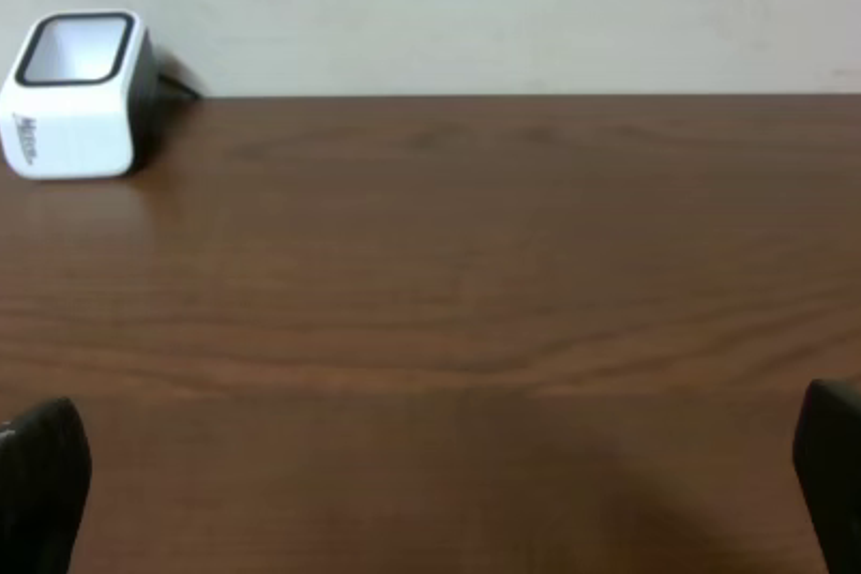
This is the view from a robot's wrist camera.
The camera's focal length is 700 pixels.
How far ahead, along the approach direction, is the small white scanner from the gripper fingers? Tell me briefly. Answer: Something like 374 mm.
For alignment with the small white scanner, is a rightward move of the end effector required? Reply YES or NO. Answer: NO
